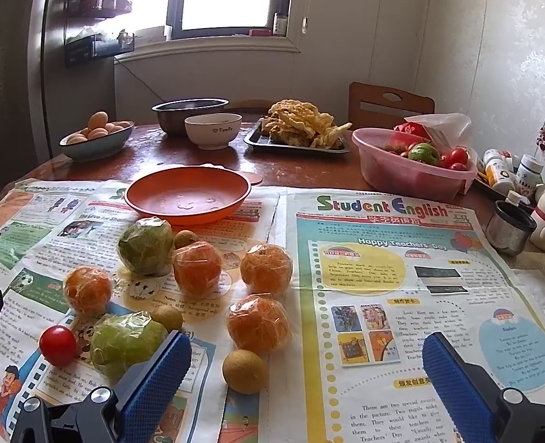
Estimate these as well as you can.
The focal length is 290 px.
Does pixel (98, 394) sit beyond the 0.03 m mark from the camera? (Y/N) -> Y
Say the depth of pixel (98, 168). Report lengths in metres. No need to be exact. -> 0.48 m
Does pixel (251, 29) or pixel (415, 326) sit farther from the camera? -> Pixel (251, 29)
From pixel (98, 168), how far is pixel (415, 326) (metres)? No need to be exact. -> 0.56 m
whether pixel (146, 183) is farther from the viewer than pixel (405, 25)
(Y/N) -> N
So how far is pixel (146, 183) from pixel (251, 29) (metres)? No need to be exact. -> 1.21 m
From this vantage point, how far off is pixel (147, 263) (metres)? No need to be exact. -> 0.22 m
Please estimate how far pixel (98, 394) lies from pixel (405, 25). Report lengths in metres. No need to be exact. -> 1.66 m
